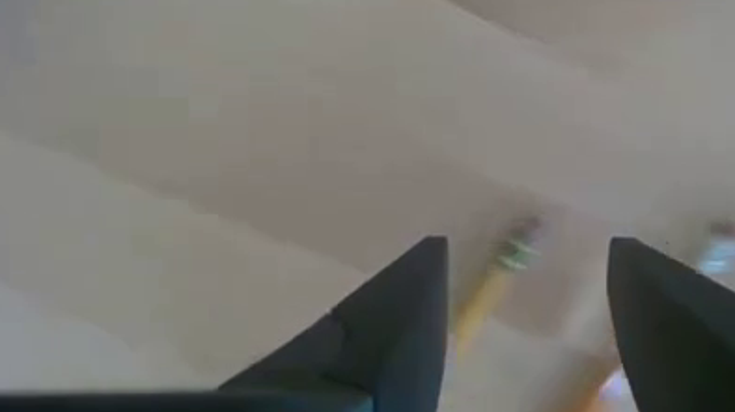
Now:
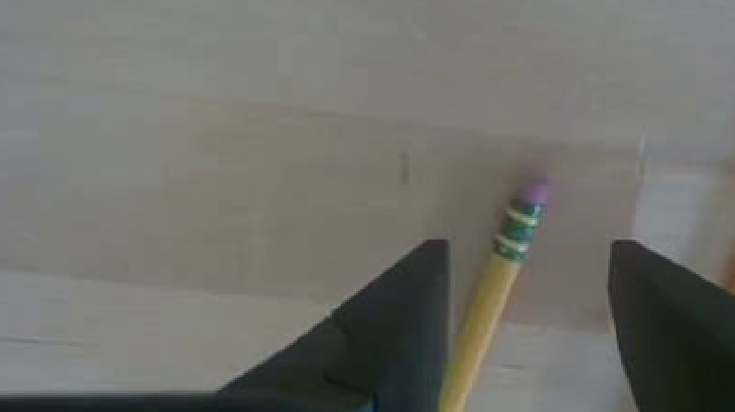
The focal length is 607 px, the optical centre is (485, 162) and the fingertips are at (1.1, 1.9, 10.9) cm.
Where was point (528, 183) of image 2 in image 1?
[529, 223]
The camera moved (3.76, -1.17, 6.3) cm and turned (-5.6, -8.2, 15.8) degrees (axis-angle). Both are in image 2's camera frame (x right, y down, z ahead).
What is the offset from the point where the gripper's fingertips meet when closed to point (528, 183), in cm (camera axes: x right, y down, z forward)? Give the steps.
In image 1: (529, 223)
Lens distortion: small
With the camera's turn undone = (529, 223) rotated by (5.6, 8.2, -15.8) degrees = (624, 138)
Parallax in x = 624 - 528 = 96 px
Pixels from centre = 624 - 485 = 139 px
Depth = (focal length * move right - pixels from centre * move ahead) / parallax = (607 * 3.76 - 139 * 6.3) / 96 = (2282.32 - 875.7) / 96 = 1406.62 / 96 = 14.7 cm
Right of the camera = (x - centre x) * depth / focal length = (528 - 485) * 14.7 / 607 = 1.0 cm
Down from the camera = (y - centre y) * depth / focal length = (183 - 162) * 14.7 / 607 = 0.5 cm
From the fingertips = (right, down, depth) - fingertips = (1.0, 0.5, 14.7) - (1.1, 1.9, 10.9) = (-0.1, -1.4, 3.8) cm
Between the fingers? no
